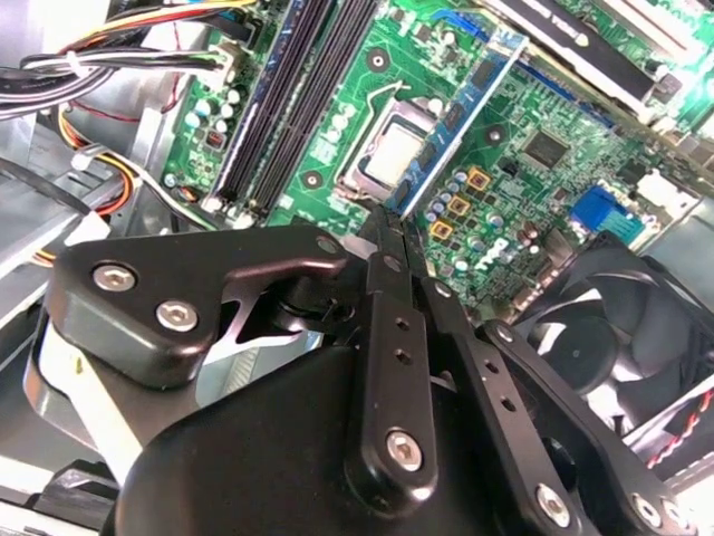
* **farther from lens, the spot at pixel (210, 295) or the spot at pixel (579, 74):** The spot at pixel (579, 74).
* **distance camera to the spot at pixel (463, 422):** 0.086 m.
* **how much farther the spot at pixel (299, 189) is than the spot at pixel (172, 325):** 0.193 m.
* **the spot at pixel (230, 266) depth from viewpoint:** 0.093 m.
